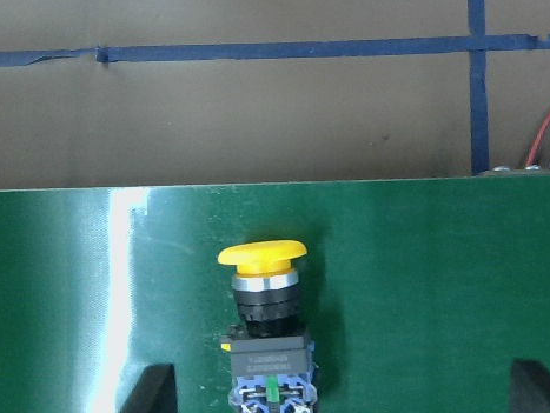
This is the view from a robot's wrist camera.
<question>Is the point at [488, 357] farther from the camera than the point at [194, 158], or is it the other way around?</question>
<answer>the point at [194, 158]</answer>
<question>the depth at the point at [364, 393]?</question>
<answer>25.5 centimeters</answer>
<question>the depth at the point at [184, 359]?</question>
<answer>26.7 centimeters</answer>
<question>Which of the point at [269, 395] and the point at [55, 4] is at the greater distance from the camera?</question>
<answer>the point at [55, 4]</answer>
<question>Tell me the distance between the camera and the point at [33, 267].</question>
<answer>28.0 centimeters</answer>
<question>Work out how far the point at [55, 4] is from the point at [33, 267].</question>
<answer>18.1 centimeters</answer>
